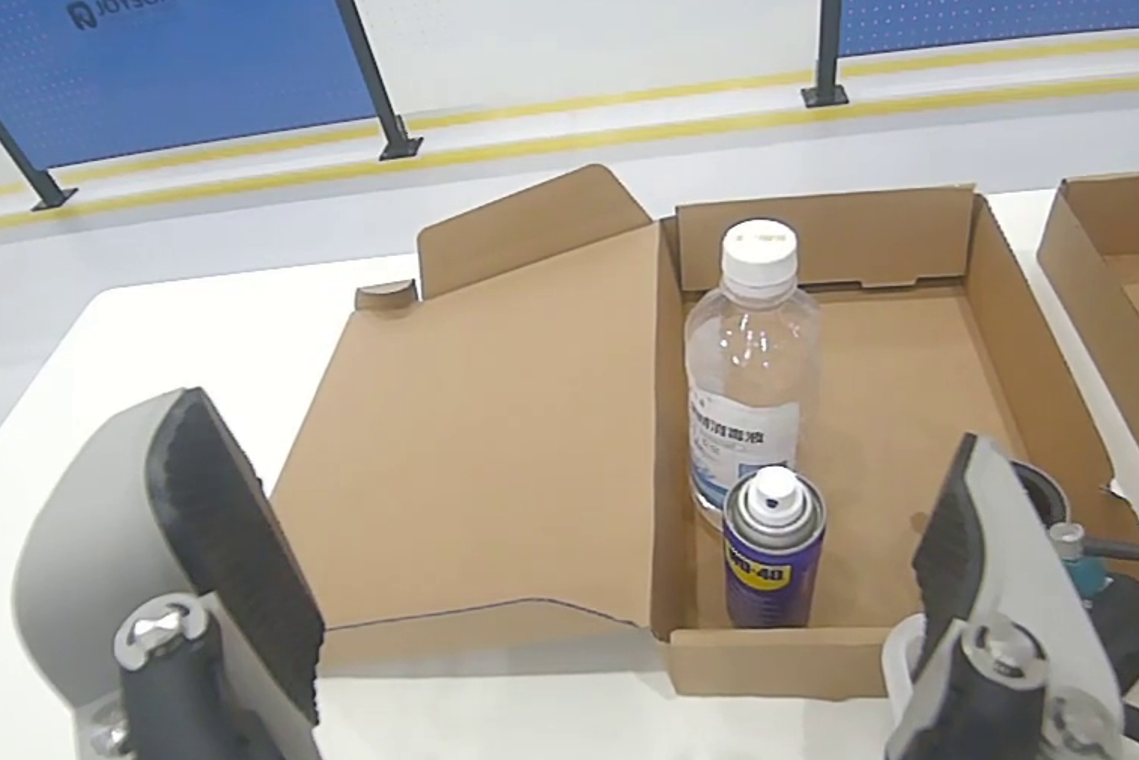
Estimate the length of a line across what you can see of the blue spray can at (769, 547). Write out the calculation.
True span ≈ 4.1 cm
Endpoints: (724, 547), (822, 547)
Span in the image = 822 − 724 = 98 px
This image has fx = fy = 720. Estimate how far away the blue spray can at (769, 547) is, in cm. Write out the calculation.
Depth = focal length × true span / span in the image = 720 × 4.1 / 98 = 30.1 cm
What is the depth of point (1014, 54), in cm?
232.6
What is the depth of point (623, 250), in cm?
50.3
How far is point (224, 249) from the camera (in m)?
2.258
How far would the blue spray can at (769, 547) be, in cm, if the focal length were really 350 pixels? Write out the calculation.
Depth = focal length × true span / span in the image = 350 × 4.1 / 98 = 14.6 cm
